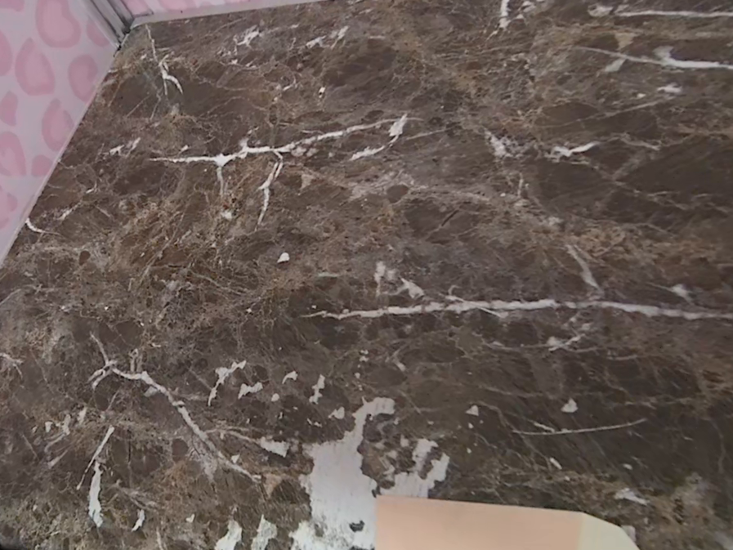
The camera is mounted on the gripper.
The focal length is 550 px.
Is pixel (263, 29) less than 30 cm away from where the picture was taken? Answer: no
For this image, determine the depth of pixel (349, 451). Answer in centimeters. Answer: around 37.3 cm
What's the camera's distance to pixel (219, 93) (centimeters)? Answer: around 59.0 cm
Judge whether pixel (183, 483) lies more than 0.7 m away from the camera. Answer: no
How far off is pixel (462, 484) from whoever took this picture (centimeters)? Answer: around 34.9 cm
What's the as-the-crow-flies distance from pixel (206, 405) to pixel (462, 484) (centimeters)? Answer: around 19.4 cm
